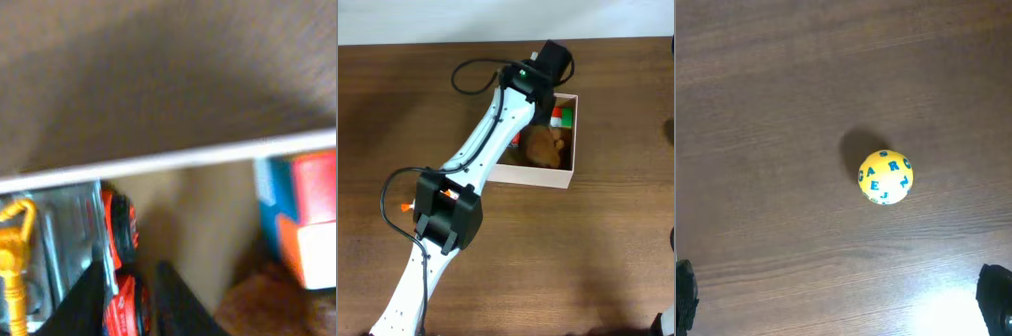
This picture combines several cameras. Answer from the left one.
With respect to the fingers, the toy truck at x=48, y=253 is located on the left.
